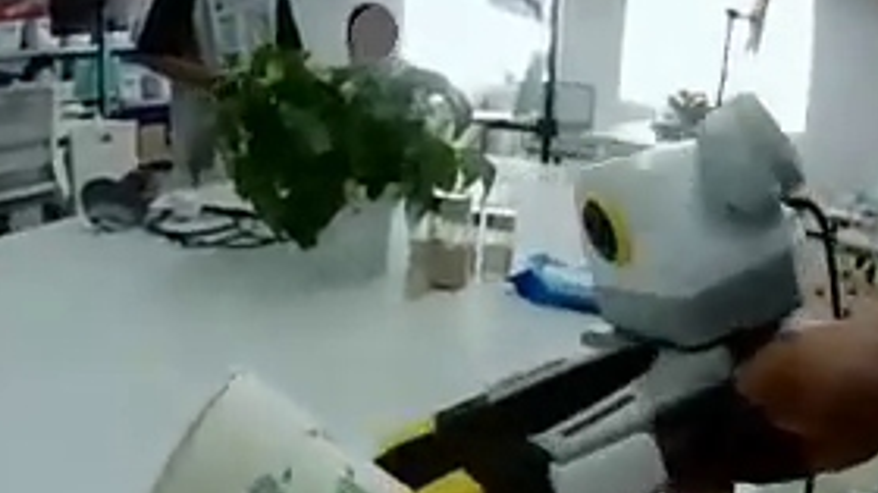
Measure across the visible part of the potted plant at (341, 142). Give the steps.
True span ≈ 25.2 cm
Edge pixels: (264, 220), (399, 85)
Span in the image = √((399 − 264)² + (220 − 85)²) = 191 px
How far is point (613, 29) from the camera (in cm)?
505.6
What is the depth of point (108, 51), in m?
3.744
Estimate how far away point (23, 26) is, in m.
4.516
